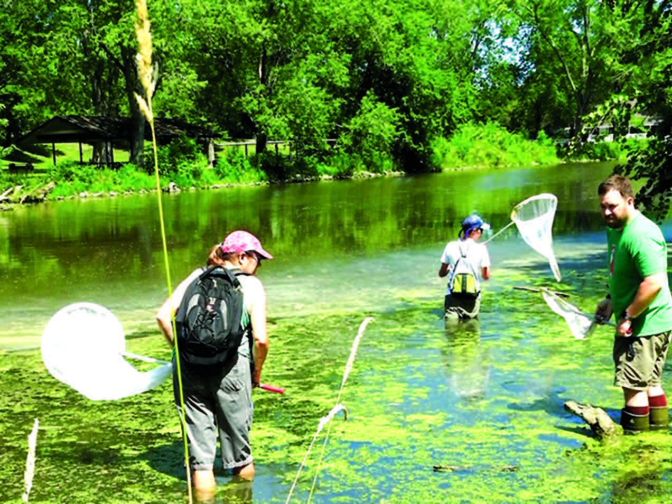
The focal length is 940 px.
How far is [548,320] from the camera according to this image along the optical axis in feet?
35.7

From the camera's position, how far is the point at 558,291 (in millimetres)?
13062

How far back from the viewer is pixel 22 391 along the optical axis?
8148mm

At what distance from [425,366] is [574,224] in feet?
49.9

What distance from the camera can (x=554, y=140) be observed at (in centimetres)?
7957

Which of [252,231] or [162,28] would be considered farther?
[162,28]

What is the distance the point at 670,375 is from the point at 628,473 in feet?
8.42

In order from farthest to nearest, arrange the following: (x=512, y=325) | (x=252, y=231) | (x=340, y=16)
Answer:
1. (x=340, y=16)
2. (x=252, y=231)
3. (x=512, y=325)

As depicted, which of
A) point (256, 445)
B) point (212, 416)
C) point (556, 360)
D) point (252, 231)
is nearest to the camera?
point (212, 416)

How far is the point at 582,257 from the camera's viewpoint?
1661 cm

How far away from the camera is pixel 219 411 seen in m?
5.16

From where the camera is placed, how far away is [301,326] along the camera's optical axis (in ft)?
36.4

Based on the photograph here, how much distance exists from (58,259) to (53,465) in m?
13.4

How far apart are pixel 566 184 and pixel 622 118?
2846 centimetres

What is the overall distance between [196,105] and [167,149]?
12229 millimetres

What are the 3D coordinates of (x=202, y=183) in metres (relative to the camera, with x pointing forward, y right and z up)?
(47.58, -6.81, 3.51)

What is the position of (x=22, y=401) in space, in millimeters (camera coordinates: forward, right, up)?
(7793, -2609, -1242)

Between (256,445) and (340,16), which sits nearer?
(256,445)

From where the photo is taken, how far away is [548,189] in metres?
38.1

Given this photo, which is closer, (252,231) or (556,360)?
(556,360)

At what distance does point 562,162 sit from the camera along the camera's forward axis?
68.5m

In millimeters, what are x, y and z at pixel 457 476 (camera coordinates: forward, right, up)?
(5642, 732, -1356)

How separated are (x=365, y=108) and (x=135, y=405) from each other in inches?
2050
